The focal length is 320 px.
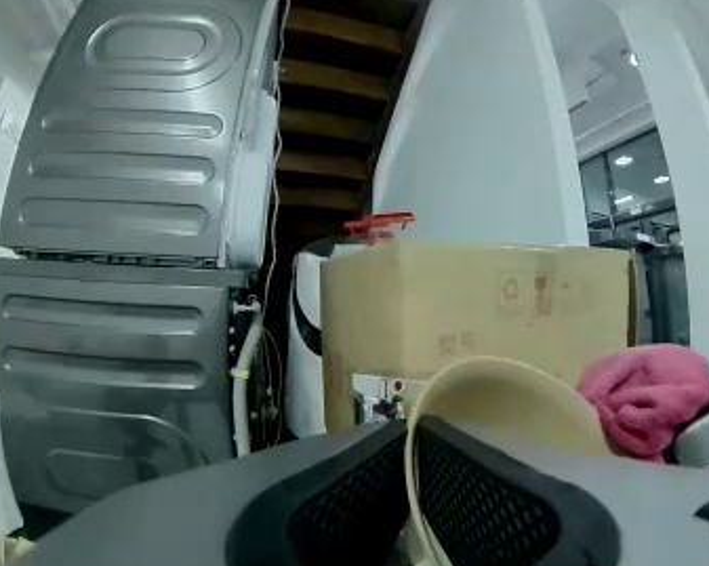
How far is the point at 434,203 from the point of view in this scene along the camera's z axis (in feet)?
4.80

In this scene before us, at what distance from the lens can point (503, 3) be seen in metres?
0.86

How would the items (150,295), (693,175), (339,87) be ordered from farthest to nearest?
1. (339,87)
2. (693,175)
3. (150,295)

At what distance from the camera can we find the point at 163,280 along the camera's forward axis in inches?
21.18

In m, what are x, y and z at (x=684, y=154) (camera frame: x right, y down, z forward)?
(1.399, -0.542, 0.846)

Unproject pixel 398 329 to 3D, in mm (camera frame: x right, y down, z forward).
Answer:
(52, 56, 379)

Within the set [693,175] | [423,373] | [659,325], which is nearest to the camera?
[423,373]

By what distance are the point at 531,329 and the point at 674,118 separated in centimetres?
146.0

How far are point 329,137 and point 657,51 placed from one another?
1.85m

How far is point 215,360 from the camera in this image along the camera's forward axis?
55.1 centimetres

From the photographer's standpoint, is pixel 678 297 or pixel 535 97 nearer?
pixel 535 97

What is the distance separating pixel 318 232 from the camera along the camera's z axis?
2.35 meters

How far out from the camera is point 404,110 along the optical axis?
177.7cm

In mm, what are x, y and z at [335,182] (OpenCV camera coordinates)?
(-138, -665, 2054)

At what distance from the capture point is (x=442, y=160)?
1.37 metres

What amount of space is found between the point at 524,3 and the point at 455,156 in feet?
2.21

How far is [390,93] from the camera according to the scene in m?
1.59

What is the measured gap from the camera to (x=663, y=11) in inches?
30.28

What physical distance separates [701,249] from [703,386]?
4.792 feet

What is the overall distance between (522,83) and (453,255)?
866mm

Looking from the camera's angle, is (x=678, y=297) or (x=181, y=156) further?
(x=678, y=297)

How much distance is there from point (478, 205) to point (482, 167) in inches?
5.79

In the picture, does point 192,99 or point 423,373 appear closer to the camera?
point 423,373
